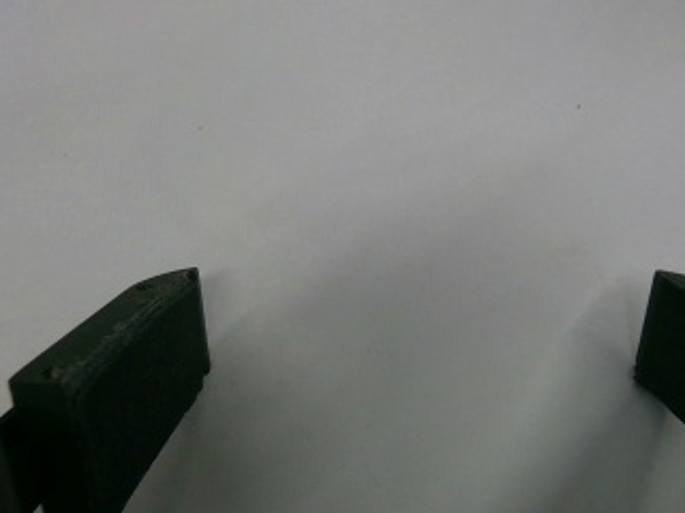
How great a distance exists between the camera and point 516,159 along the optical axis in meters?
0.122

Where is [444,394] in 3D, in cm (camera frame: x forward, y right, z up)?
(9.7, 2.2, -2.9)

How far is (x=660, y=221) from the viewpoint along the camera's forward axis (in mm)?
110

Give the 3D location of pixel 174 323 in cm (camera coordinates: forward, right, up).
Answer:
(7.7, -2.7, -1.1)

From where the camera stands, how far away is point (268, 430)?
0.318ft

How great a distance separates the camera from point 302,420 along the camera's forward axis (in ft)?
0.318

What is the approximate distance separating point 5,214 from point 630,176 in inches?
6.40

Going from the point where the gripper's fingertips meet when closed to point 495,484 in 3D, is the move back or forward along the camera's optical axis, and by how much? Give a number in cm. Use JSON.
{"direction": "back", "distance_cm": 2.4}

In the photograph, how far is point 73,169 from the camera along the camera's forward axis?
0.131m

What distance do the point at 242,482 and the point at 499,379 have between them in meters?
0.056

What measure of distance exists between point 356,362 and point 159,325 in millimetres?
44

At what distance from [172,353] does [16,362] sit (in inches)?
2.18

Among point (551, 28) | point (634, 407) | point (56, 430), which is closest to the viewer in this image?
point (56, 430)

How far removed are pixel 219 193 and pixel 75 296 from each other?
4.1 centimetres

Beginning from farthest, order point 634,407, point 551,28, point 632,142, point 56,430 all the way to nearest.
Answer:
point 551,28
point 632,142
point 634,407
point 56,430

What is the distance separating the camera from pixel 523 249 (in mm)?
110

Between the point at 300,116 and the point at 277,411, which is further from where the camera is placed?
the point at 300,116

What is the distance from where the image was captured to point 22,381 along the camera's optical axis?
2.14 inches

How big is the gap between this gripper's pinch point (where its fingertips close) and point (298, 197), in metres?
0.039

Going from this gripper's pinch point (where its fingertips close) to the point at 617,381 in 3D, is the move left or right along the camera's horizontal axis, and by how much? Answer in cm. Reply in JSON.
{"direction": "right", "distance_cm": 4.0}

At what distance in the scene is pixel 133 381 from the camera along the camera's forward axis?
6.6cm

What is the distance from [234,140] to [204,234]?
0.030 meters

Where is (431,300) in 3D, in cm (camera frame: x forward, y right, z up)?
(10.6, 2.1, -1.0)

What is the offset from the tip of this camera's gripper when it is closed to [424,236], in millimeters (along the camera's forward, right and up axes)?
(1, 1, 13)

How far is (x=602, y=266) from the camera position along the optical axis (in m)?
0.106

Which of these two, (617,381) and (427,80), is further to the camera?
(427,80)

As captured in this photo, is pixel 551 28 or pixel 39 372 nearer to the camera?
pixel 39 372
